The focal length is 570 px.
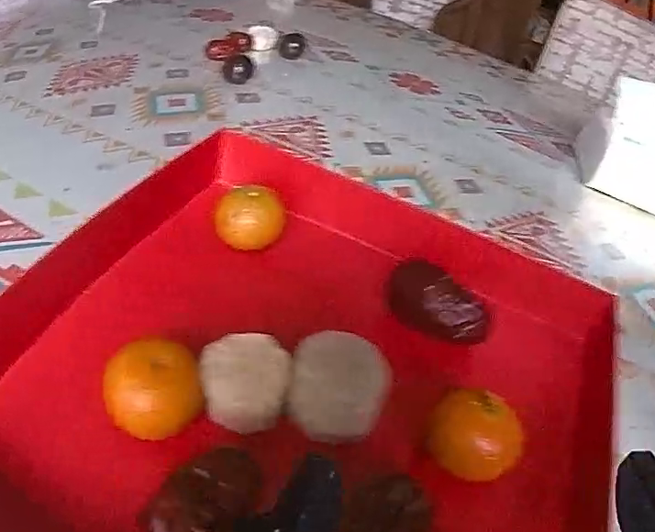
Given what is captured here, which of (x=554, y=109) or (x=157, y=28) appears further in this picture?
(x=554, y=109)

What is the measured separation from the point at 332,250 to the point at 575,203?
226 mm

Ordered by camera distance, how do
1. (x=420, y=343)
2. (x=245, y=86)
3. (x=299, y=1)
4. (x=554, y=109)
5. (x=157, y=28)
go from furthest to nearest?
(x=299, y=1)
(x=554, y=109)
(x=157, y=28)
(x=245, y=86)
(x=420, y=343)

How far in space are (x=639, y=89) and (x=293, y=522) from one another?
462mm

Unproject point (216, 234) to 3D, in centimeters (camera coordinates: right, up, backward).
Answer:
(-5.8, 1.6, -28.5)

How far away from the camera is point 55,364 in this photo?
206mm

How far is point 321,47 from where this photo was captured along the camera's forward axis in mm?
555

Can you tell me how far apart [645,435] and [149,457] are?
0.738 feet

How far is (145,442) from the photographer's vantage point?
18.9 cm

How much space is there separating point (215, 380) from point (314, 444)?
0.044m

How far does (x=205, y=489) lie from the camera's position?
15.6 centimetres

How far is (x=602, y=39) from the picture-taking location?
81.0cm

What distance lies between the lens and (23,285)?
196 millimetres

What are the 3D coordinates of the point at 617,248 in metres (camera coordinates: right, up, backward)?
(0.209, 0.016, -0.370)

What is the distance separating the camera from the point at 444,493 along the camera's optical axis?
0.636 feet

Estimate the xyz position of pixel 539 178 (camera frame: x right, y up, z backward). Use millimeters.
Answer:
(168, 73, -429)

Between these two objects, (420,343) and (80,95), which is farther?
(80,95)

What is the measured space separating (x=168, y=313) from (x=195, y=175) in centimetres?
8.8

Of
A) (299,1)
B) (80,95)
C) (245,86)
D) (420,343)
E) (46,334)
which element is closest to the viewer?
(46,334)

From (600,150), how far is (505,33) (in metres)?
0.532

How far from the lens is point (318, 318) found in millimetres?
254

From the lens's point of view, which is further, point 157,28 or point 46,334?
point 157,28

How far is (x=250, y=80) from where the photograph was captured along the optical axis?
1.481ft
